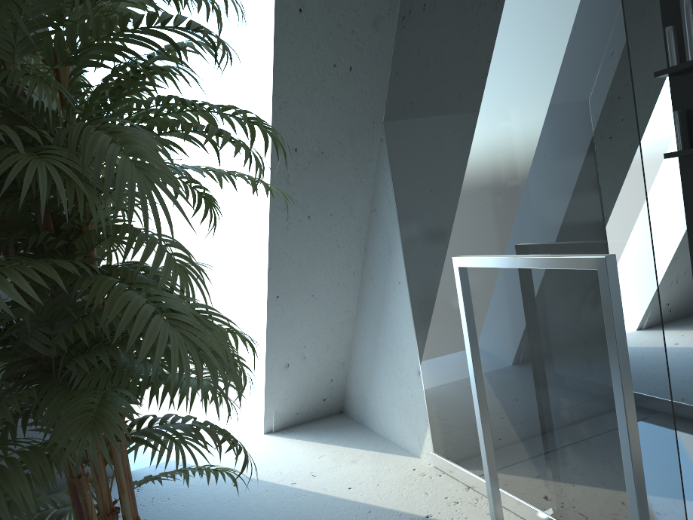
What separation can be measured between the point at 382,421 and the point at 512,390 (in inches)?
44.8

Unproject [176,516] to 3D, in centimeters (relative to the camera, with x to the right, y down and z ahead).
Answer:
(-65, 98, 256)

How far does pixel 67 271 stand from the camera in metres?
1.18

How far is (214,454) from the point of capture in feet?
10.6

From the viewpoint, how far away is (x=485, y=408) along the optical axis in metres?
1.99

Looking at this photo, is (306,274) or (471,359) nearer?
(471,359)

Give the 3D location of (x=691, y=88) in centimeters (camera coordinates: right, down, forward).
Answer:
(122, -61, 236)

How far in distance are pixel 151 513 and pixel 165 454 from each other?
2.26 ft

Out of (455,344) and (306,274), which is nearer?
(455,344)

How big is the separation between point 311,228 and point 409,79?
29.2 inches

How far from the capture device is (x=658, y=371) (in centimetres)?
148

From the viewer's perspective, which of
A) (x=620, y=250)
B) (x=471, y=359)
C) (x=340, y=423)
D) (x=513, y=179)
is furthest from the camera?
(x=340, y=423)

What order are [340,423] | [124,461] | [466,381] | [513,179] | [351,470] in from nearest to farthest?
[124,461], [513,179], [466,381], [351,470], [340,423]

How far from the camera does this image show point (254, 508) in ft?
8.27

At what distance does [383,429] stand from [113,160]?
236 centimetres

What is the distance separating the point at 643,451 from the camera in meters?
1.57

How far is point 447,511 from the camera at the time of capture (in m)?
2.23

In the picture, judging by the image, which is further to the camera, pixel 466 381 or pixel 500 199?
pixel 466 381

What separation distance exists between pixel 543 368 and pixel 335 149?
115 cm

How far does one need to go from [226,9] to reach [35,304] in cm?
78

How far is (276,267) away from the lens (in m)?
2.77

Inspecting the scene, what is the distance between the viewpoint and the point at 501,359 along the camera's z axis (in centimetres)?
206

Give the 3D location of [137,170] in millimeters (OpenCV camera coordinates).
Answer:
(-300, -128, 968)
